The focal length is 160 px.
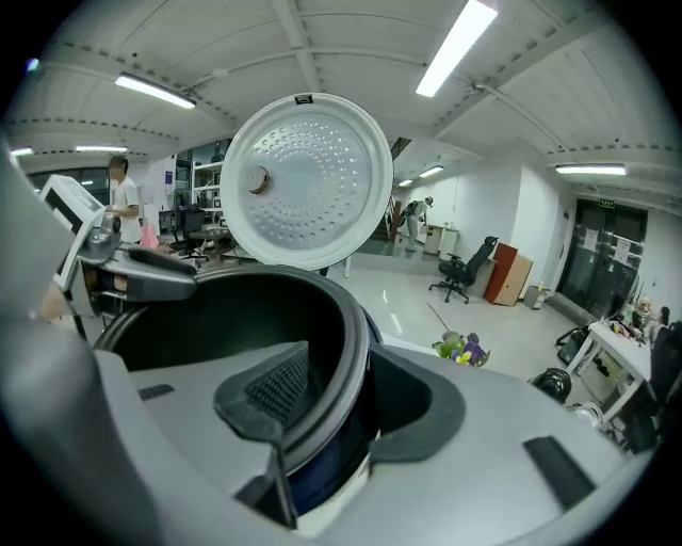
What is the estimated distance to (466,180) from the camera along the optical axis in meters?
2.844

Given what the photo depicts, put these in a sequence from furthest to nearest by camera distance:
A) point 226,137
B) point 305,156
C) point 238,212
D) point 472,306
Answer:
1. point 226,137
2. point 472,306
3. point 238,212
4. point 305,156

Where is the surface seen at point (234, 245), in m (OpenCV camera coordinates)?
(-2.077, -0.412, 2.831)

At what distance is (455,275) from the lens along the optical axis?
217.1 centimetres

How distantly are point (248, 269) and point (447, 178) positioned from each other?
5.073m

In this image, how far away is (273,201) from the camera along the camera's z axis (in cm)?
22.4

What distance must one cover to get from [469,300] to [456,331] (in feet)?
3.501

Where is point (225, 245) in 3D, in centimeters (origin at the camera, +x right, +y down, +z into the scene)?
(-206.2, -37.4, 251.8)

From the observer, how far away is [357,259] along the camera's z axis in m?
3.252

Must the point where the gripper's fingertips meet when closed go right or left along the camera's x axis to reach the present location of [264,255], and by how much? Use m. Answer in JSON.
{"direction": "left", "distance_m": 0.109}

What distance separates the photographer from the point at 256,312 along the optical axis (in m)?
0.159

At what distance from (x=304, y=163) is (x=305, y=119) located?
70 millimetres

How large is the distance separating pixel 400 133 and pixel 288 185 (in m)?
3.325

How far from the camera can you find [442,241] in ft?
11.283

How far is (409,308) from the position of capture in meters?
1.949

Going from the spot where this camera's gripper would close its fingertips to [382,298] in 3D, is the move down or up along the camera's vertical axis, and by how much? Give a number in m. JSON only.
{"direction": "down", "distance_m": 0.381}

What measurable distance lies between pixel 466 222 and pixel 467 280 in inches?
65.00

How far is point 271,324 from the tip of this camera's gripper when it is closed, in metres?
0.085

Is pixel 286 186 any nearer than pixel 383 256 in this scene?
Yes

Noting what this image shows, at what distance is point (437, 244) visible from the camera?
373.2 cm

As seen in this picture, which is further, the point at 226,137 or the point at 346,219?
the point at 226,137

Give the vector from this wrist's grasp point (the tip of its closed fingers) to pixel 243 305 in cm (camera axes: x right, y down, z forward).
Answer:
(-9.9, -1.0, 5.2)

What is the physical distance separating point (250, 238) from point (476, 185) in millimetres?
4132

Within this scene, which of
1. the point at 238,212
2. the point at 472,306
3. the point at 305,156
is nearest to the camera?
the point at 305,156

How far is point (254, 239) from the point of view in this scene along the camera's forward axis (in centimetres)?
23.6

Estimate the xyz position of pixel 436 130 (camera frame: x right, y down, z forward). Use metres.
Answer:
(1.737, -2.458, 2.115)

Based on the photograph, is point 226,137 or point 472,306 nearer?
point 472,306
